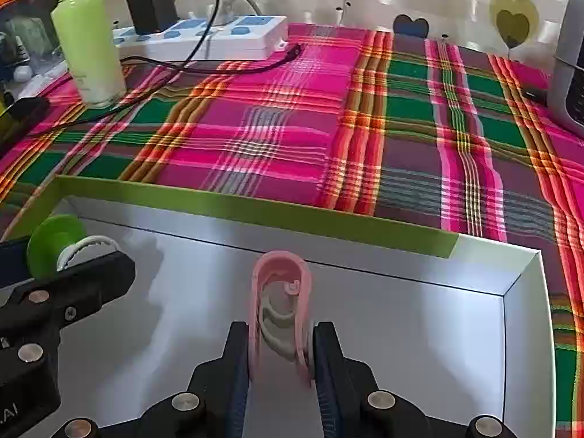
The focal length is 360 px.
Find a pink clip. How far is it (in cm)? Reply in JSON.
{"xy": [279, 264], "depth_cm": 12.9}
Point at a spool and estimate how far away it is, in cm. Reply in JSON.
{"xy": [60, 243], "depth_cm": 13.1}
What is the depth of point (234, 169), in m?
0.20
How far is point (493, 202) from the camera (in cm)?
17.4
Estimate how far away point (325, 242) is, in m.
0.14
